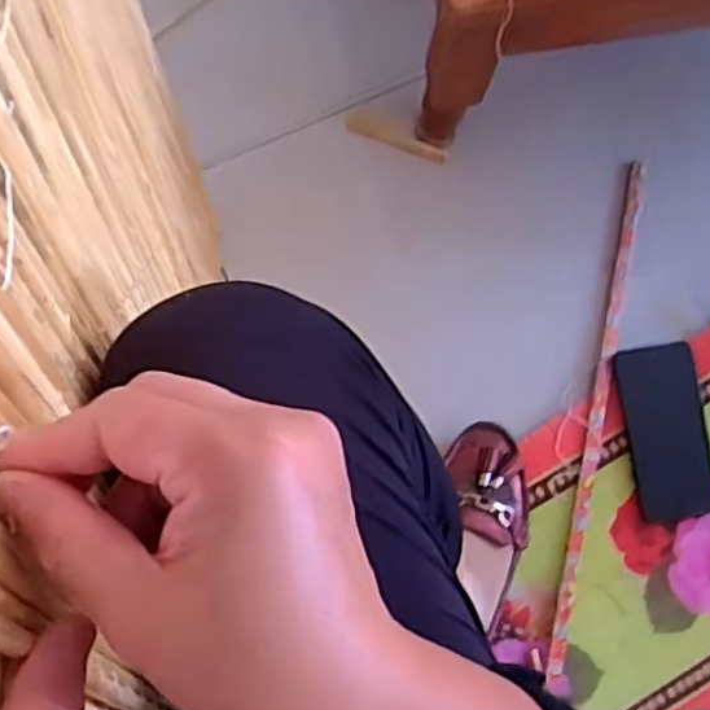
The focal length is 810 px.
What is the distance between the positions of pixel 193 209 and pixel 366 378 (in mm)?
366

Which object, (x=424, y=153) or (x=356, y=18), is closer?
(x=424, y=153)

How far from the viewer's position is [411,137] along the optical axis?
0.815m

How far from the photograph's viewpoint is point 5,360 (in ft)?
0.798

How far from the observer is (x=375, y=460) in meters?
0.339

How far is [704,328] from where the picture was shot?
0.758 meters

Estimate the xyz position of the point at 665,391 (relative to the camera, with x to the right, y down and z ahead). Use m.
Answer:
(0.285, 0.035, 0.741)

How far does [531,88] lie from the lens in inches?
31.73

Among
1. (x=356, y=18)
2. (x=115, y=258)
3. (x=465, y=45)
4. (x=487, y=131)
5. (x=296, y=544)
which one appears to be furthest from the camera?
(x=356, y=18)

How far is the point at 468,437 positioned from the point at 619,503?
0.150m

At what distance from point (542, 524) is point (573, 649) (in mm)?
116

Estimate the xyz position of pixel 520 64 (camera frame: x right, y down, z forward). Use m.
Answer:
(0.156, -0.266, 0.807)

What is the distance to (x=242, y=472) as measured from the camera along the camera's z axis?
0.189 metres

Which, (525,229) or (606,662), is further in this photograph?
(525,229)

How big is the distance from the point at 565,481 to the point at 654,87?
363mm

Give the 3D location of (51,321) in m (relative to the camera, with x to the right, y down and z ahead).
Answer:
(-0.107, -0.010, 0.298)

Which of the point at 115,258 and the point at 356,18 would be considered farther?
the point at 356,18

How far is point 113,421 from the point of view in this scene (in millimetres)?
202

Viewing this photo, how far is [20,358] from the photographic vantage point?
257 mm

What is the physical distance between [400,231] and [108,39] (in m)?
0.430

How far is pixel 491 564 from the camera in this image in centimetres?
65.7

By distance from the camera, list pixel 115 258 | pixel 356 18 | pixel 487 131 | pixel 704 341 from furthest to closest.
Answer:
pixel 356 18 → pixel 487 131 → pixel 704 341 → pixel 115 258

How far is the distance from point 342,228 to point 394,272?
2.98 inches
